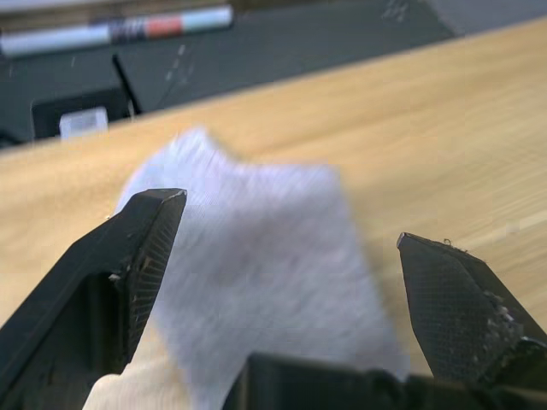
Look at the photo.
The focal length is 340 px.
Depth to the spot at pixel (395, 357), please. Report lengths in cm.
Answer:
12 centimetres
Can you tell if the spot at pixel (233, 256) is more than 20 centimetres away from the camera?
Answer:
nope
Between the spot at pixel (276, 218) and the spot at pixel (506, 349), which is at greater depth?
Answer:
the spot at pixel (276, 218)
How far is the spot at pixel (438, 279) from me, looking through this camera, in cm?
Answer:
8 centimetres
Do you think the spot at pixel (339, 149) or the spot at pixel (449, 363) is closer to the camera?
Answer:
the spot at pixel (449, 363)
